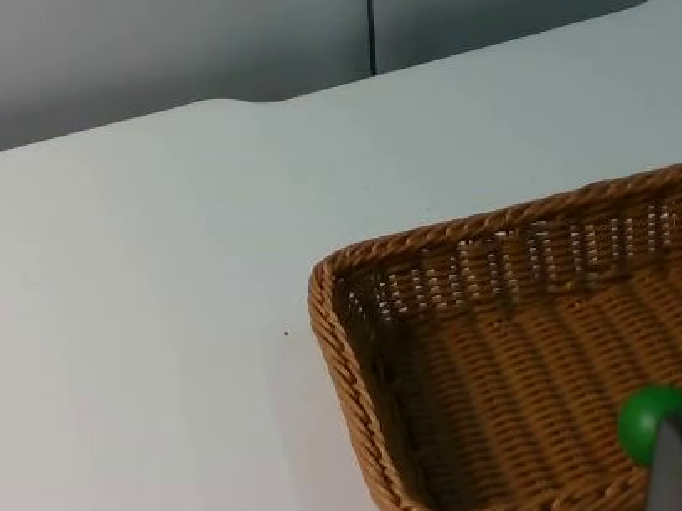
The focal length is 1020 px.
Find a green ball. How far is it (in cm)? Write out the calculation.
Pixel: (649, 404)
Edge pixels: (623, 450), (674, 388)
Size in pixels = √((674 - 623)² + (450 - 388)²) = 80 px
True size ≈ 3.9 cm
Distance = focal length × true size / size in pixels = 1020 × 3.9 / 80 = 49.7 cm
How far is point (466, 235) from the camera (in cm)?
57.7
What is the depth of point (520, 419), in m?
0.54
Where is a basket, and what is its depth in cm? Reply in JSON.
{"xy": [486, 339], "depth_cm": 58.3}
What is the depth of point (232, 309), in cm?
63.6
